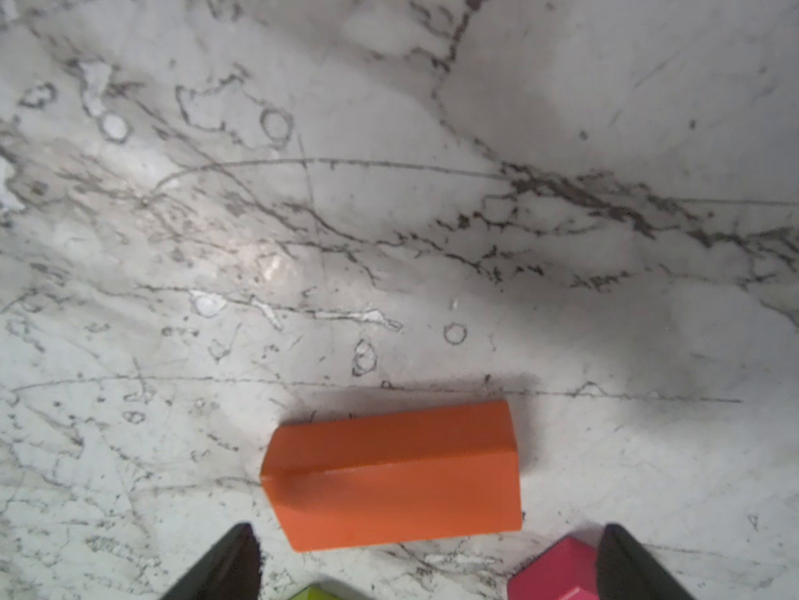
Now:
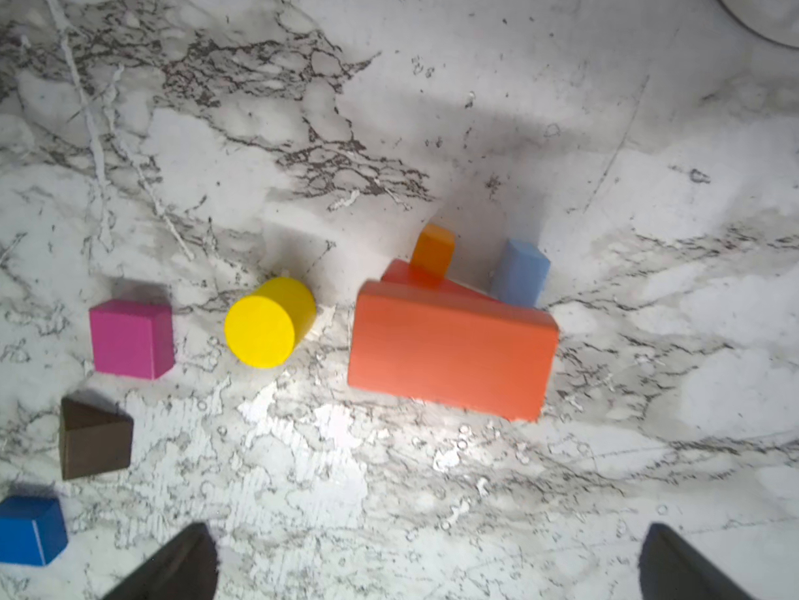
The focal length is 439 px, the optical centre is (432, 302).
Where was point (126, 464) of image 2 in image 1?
out of view
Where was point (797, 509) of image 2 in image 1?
[716, 383]
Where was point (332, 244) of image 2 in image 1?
out of view
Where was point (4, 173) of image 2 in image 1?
out of view
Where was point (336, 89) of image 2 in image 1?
out of view
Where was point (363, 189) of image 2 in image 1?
out of view
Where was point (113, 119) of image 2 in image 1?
out of view
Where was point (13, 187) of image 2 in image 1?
out of view
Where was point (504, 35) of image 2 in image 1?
out of view
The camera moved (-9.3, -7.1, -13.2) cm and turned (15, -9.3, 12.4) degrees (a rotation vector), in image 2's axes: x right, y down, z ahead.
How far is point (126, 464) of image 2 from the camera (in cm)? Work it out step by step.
In image 1: out of view, so can't triangulate
Estimated depth ≈ 23.5 cm
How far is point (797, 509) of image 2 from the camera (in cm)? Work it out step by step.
In image 1: (716, 383)
Lens distortion: small, but non-square pixels can throw off triangulation
Estimated depth ≈ 22.0 cm
